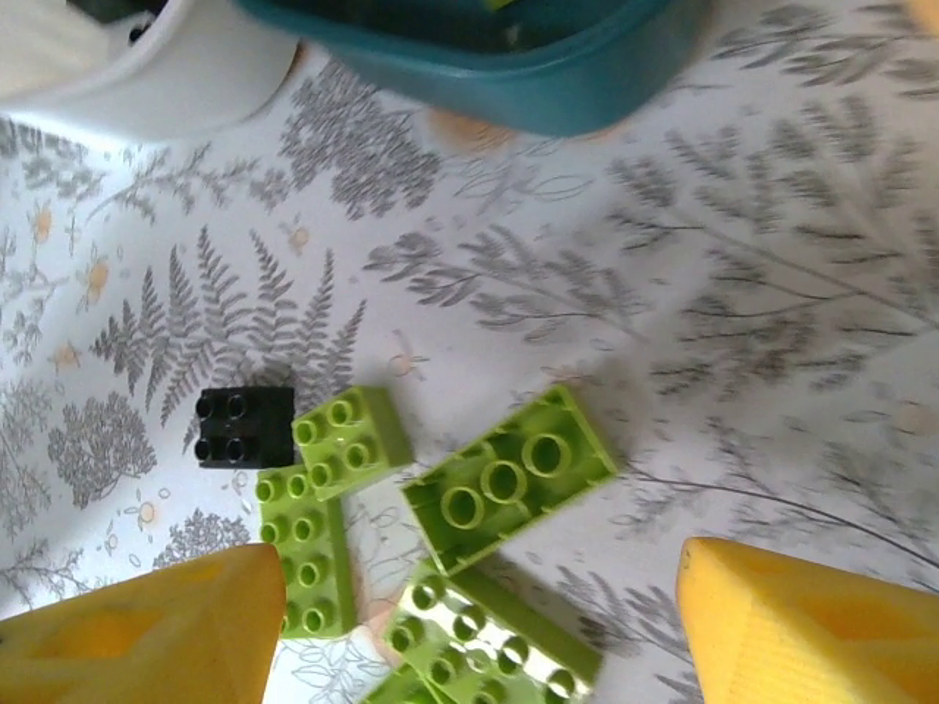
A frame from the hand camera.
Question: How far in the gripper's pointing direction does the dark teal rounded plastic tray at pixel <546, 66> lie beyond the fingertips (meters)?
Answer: 0.082 m

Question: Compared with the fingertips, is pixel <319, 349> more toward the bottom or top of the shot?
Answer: Top

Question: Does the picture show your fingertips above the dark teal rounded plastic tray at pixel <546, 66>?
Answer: No

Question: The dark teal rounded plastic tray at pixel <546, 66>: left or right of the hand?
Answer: Right

